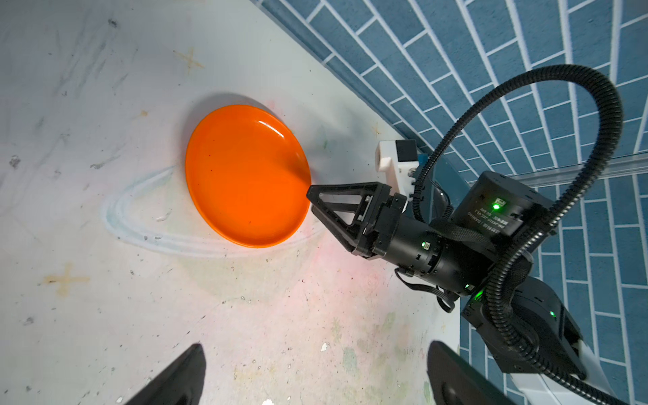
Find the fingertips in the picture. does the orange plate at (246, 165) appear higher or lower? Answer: higher
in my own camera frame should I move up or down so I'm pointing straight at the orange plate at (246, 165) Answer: up
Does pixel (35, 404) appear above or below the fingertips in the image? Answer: below
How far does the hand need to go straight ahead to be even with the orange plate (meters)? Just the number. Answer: 0.203
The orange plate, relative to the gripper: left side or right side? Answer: left
